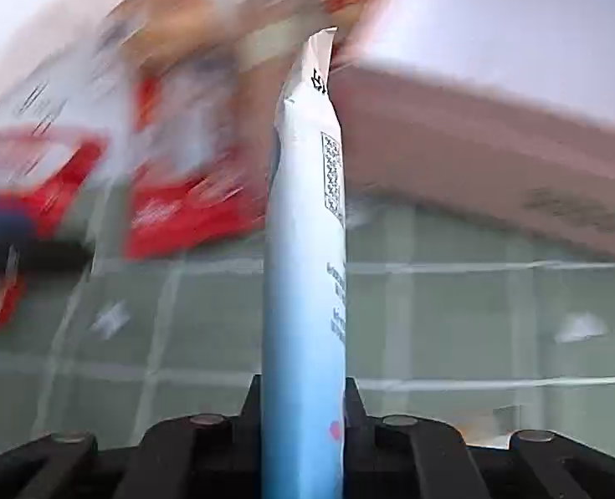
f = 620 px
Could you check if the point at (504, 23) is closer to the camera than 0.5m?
yes
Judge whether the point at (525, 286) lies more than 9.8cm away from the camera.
yes
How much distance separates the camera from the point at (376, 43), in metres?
0.233
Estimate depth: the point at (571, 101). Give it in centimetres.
27.7
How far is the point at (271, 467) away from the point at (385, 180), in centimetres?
18.2
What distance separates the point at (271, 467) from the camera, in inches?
3.4
